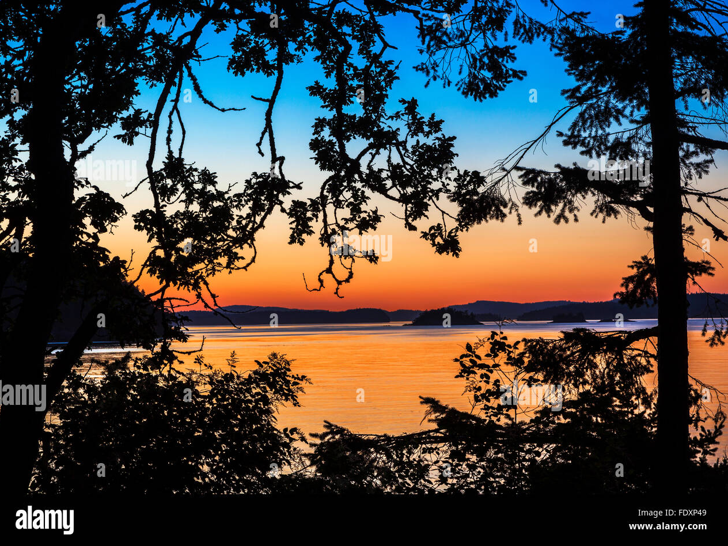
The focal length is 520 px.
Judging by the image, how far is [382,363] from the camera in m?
52.5

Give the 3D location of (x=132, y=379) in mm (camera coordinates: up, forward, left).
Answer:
(-1735, 8353, 3765)

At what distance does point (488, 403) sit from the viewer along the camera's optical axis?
8.14 metres

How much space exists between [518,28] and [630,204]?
3.74 metres

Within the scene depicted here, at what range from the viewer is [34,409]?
476 centimetres

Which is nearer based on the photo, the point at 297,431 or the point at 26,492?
the point at 26,492

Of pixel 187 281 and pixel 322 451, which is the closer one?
pixel 187 281

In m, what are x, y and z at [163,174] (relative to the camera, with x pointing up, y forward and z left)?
(1.26, 6.60, 2.57)

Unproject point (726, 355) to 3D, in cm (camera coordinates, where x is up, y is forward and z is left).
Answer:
(-915, 5730, -4008)

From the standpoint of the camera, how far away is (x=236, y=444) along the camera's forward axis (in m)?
8.30

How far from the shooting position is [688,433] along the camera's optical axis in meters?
8.08

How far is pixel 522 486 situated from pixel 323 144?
5242 mm

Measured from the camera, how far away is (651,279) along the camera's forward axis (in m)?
9.46

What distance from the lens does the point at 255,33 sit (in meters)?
7.73

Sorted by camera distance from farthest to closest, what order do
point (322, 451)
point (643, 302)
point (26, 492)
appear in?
point (643, 302) > point (322, 451) > point (26, 492)

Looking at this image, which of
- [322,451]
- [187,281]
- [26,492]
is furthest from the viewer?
[322,451]

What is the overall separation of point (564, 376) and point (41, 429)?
777cm

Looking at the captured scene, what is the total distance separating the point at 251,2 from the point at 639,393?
8814 millimetres

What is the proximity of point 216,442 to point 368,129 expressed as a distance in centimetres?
534

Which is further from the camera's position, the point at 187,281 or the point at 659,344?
the point at 659,344

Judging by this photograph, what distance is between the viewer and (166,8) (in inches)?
289

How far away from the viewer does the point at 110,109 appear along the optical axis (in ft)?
21.8

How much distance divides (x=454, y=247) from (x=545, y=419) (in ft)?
10.2
